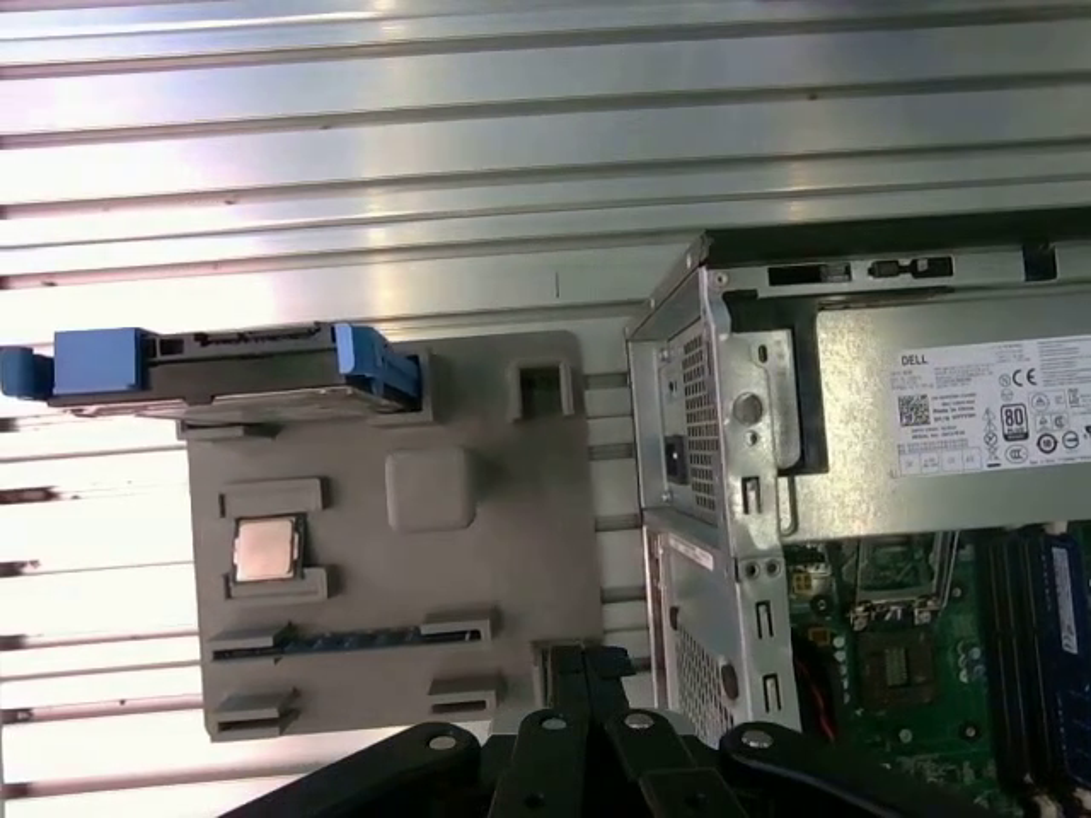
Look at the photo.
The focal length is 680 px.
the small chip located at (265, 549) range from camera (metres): 0.354
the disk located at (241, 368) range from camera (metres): 0.221
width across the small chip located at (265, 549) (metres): 0.034
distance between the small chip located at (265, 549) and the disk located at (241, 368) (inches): 6.5
